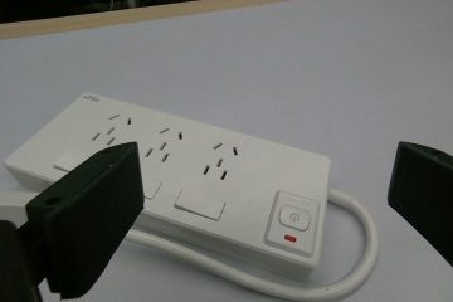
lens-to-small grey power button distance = 165 mm
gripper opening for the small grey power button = 18 mm
